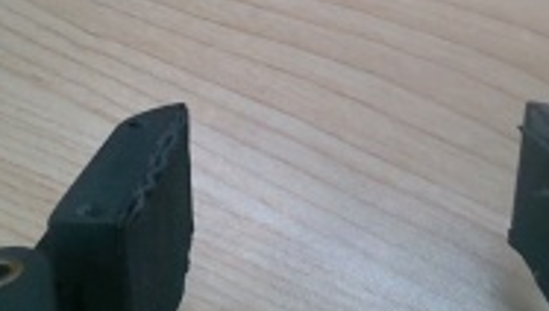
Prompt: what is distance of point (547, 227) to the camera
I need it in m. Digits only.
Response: 0.086

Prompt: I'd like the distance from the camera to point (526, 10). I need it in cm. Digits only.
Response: 14.8

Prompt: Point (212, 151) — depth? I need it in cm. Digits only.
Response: 14.2

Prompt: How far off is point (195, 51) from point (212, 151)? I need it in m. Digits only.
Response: 0.031

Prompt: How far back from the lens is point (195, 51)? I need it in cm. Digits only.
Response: 16.0

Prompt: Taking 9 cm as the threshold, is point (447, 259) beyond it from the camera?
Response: Yes

